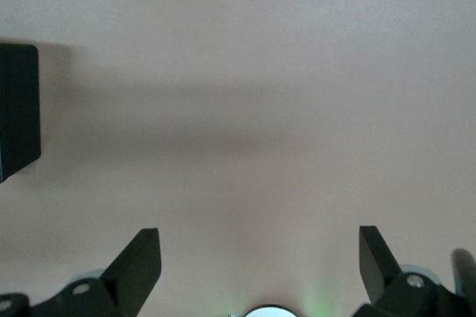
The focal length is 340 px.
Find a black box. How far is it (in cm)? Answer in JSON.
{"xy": [20, 121], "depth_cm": 58.3}
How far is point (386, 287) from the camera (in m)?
0.113
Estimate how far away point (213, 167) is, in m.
0.656
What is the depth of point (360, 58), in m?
0.599
